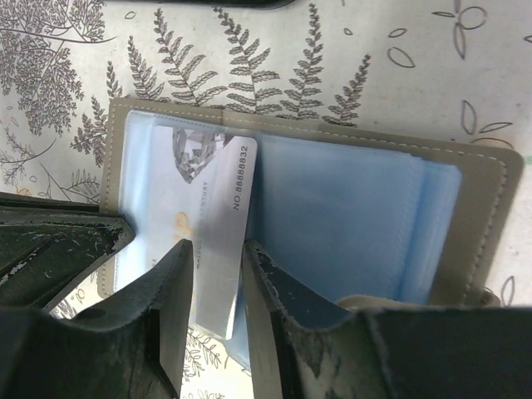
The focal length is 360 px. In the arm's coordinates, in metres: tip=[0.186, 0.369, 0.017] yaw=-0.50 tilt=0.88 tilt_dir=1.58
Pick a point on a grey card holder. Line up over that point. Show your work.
Grey card holder: at (490, 165)
Spot straight below the gripper: (216, 247)
Gap right in the image ≈ 0.090 m
Gap up in the image ≈ 0.035 m
Image right, in the arm's axes = (cos(yaw), sin(yaw)) = (cos(-0.50), sin(-0.50)) = (0.878, -0.479)
Image up, in the arm's axes = (-sin(yaw), cos(yaw)) = (0.479, 0.878)
Move = gap right × image right + gap up × image up = 0.090 × (0.878, -0.479) + 0.035 × (0.479, 0.878) = (0.096, -0.012) m
Goal = tip + move = (0.186, 0.369) + (0.096, -0.012) = (0.282, 0.357) m
Length of the move = √(0.096² + (-0.012)²) = 0.097 m
Already lined up (within 0.02 m)? 0.097 ≥ 0.02, so no
